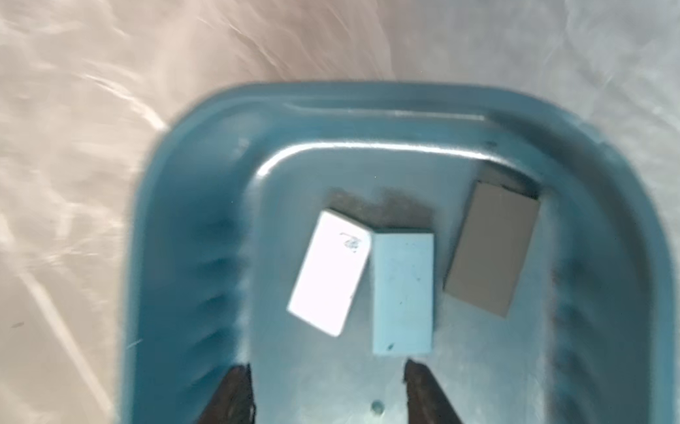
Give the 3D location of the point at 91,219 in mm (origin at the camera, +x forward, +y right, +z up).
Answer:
(240, -136, -2)

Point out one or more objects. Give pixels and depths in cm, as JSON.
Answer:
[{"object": "storage box", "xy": [184, 272], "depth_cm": 18.0}]

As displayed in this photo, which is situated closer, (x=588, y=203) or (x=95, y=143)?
(x=588, y=203)

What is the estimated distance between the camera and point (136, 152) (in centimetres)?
22.9

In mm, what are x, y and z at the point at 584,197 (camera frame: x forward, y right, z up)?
(135, 73, 5)

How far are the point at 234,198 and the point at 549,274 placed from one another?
0.134 meters

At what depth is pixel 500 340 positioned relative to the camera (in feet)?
0.614

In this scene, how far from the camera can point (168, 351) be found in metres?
0.179

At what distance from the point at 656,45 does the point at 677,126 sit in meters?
0.029

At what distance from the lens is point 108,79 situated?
0.229 meters

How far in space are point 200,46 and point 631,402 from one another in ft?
0.693

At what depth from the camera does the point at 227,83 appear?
0.692 ft

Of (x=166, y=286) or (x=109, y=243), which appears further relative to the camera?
(x=109, y=243)

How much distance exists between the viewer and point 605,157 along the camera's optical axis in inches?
4.46

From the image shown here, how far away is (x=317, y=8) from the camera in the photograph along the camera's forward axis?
7.66 inches

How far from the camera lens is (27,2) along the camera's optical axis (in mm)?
239

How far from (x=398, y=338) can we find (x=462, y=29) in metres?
0.123

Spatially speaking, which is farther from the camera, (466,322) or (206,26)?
(206,26)
